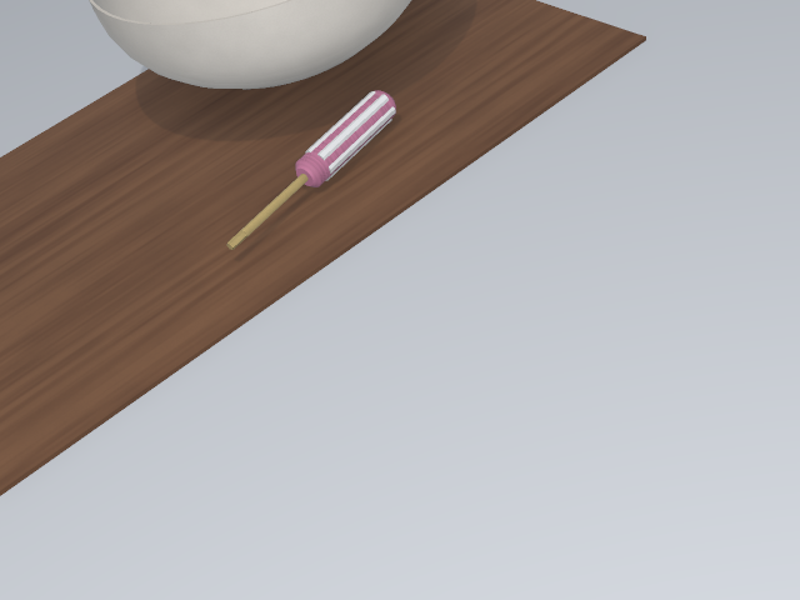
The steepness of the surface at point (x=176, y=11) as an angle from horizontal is 39°.
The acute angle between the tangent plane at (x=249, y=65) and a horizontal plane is 66°.
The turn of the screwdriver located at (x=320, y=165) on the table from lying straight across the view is 53°.
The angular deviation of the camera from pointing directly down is 51°.
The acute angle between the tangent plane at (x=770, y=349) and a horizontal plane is 0°.
